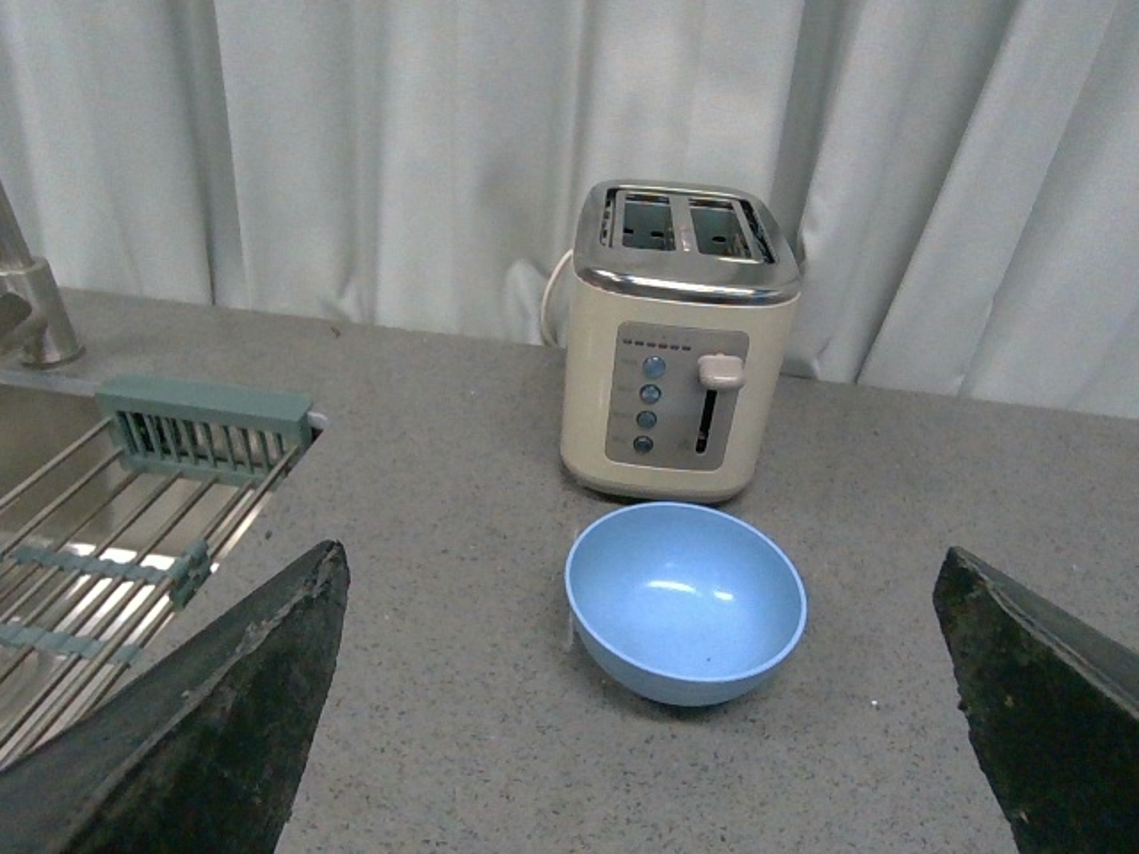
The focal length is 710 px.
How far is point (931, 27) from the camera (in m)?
0.552
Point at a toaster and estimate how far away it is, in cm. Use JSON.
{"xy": [686, 340], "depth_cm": 45.2}
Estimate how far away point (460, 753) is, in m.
0.368
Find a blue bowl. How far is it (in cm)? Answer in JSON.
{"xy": [686, 600], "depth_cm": 45.7}
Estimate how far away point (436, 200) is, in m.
0.699
